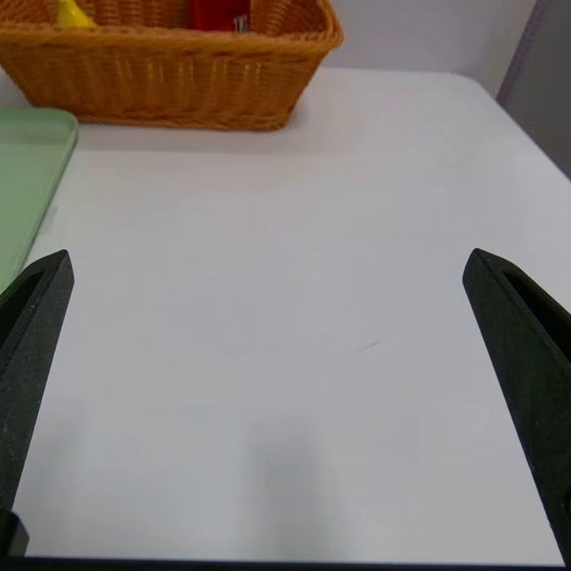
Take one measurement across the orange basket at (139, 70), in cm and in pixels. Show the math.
Actual size ≈ 24.7 cm
Edge pixels: (1, 65), (318, 65)
Size in pixels = 318 − 1 = 317 px
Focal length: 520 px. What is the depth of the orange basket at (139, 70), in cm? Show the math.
Depth = focal length × actual size / size in pixels = 520 × 24.7 / 317 = 40.5 cm
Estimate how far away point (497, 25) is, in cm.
54.5
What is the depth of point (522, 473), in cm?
22.4
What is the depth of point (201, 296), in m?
0.298
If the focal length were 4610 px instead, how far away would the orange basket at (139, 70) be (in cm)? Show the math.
Depth = focal length × actual size / size in pixels = 4610 × 24.7 / 317 = 359.2 cm
